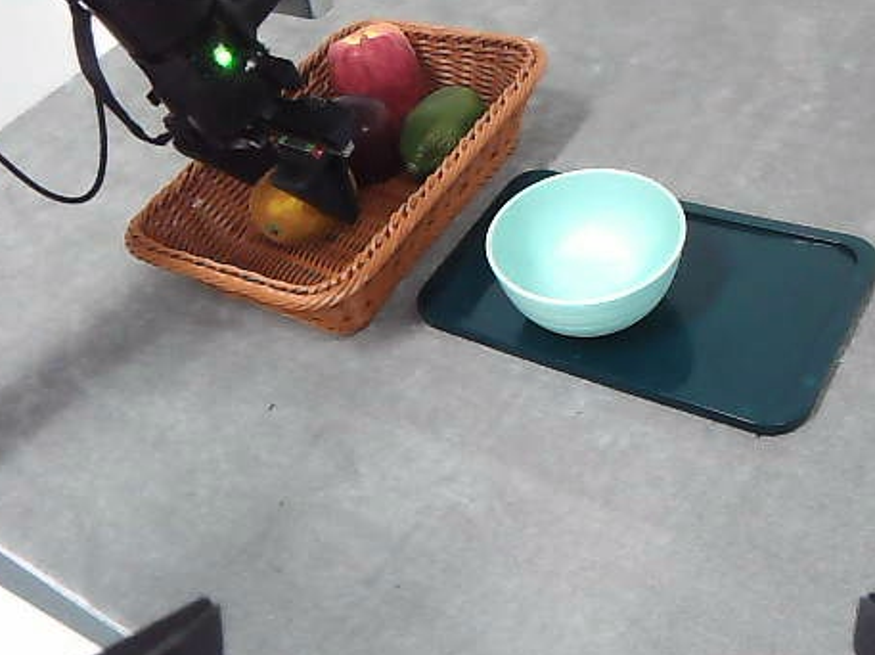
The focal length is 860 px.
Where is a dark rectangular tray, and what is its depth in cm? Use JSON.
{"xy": [741, 343], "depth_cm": 51.9}
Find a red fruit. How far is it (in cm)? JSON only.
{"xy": [372, 64], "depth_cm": 64.7}
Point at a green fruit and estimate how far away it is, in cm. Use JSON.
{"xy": [443, 117], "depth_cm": 61.7}
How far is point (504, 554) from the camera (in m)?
0.459
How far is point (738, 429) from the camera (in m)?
0.485
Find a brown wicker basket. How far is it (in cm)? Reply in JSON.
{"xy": [192, 228], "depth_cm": 61.8}
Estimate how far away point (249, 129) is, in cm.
53.1
